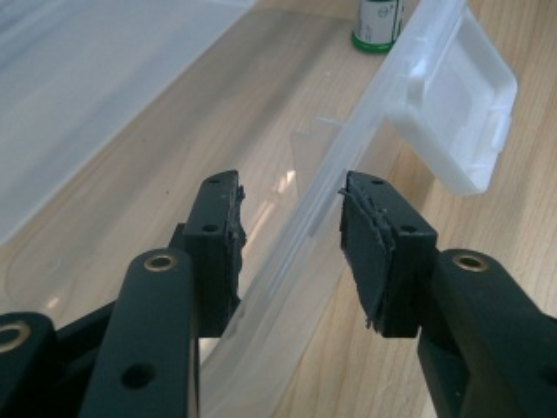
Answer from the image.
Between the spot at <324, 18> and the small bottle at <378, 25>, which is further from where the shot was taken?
The spot at <324, 18>.
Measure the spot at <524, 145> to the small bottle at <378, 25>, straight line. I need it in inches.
About 5.0 inches.
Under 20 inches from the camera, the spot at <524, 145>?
Yes.
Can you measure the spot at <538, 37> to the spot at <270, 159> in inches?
About 8.3 inches.
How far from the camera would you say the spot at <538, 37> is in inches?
About 10.7 inches.
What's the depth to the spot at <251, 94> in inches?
About 10.8 inches.
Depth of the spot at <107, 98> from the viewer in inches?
About 11.5 inches.
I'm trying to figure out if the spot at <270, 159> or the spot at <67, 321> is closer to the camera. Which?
The spot at <67, 321>.
